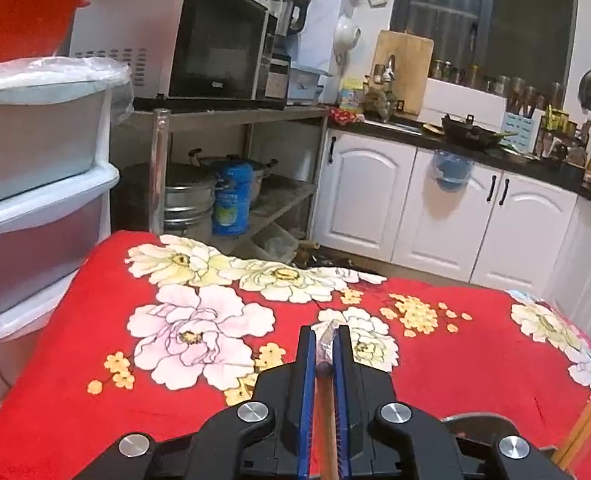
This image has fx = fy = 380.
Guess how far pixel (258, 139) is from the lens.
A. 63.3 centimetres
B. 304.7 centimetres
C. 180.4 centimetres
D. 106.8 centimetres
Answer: C. 180.4 centimetres
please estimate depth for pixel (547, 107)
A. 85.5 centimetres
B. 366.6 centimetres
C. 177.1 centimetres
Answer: C. 177.1 centimetres
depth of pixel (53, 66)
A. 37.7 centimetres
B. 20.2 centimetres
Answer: A. 37.7 centimetres
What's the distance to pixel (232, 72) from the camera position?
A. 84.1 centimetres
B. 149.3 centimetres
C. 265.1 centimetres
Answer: A. 84.1 centimetres
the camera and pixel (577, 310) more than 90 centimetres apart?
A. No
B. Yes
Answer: B. Yes
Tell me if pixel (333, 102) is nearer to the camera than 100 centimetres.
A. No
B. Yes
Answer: A. No
